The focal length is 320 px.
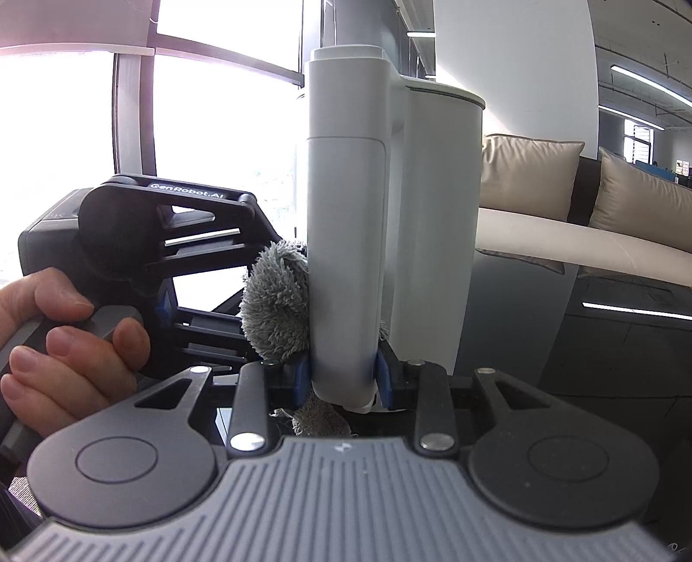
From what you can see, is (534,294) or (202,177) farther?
(202,177)

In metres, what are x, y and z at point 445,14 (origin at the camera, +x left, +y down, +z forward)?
(-0.601, -1.549, 1.329)

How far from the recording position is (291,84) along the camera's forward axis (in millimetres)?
2214

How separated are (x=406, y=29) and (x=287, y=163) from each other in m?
5.089

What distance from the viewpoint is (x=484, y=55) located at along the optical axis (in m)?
1.358

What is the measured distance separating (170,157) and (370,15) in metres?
3.303

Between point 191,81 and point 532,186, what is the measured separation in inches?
67.85

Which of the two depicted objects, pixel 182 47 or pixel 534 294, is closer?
pixel 534 294

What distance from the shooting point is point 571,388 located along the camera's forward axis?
0.244 meters

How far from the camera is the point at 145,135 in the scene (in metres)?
0.922

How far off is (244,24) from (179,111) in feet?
2.912

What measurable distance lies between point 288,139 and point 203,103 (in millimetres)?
1008

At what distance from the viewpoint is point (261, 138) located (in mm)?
1982

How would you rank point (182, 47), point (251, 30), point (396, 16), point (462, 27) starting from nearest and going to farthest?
1. point (182, 47)
2. point (462, 27)
3. point (251, 30)
4. point (396, 16)

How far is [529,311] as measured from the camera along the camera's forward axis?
0.392 m

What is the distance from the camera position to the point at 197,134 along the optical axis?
141.8 centimetres

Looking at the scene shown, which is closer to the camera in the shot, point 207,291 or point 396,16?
point 207,291

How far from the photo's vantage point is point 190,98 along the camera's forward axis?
1.293 meters

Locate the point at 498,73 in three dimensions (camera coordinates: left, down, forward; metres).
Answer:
(-0.869, -1.150, 1.369)

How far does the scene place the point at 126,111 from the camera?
0.881 m

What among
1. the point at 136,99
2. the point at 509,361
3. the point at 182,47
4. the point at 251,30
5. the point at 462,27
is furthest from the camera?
the point at 251,30

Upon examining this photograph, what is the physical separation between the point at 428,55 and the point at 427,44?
1.554 ft

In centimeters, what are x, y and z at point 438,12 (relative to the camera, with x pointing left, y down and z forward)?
(-56.6, -157.0, 133.8)
